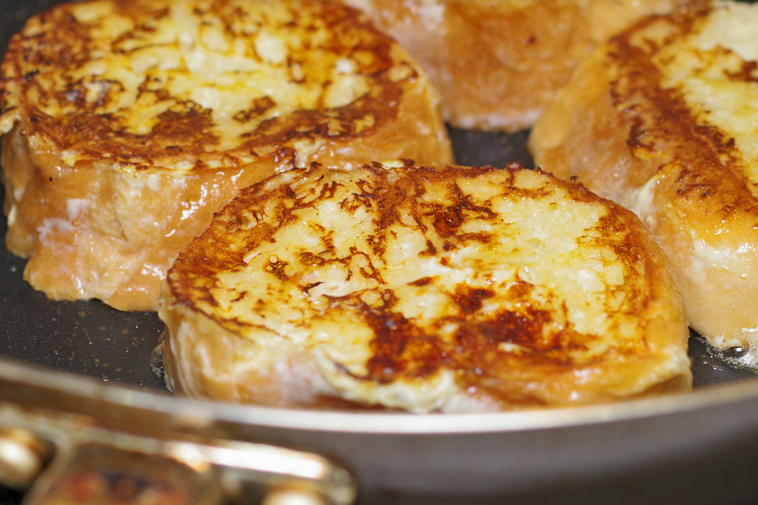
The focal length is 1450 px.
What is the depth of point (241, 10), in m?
0.340
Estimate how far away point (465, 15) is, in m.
0.348
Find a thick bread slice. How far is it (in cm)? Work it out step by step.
Pixel: (422, 295)
Opposite edges: (164, 295), (676, 299)
Span in pixels = √((676 - 164)² + (299 - 295)²) = 512 px
Real span ≈ 9.2 cm
Depth = focal length × real span / span in pixels = 1450 × 9.2 / 512 = 26.1 cm
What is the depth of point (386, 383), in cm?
23.6
